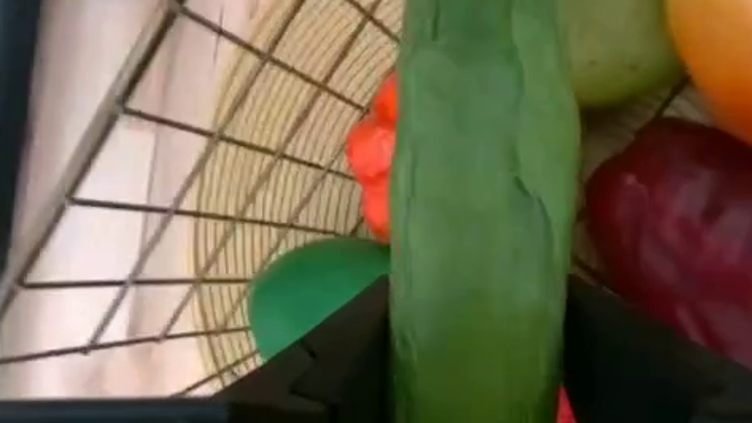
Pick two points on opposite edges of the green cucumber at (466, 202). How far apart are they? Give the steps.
Actual span ≈ 2.8 cm
Endpoints: (393, 201), (574, 205)
Apparent span = sqrt((574 - 393)^2 + (205 - 201)^2) = 181 px
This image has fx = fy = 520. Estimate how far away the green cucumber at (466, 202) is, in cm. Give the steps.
Depth = focal length * actual span / apparent span = 520 * 2.8 / 181 = 8.0 cm
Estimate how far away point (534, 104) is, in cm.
7.7
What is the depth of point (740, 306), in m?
0.140
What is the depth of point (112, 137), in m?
0.294
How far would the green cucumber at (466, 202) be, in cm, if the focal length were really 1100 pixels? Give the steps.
Depth = focal length * actual span / apparent span = 1100 * 2.8 / 181 = 17.0 cm
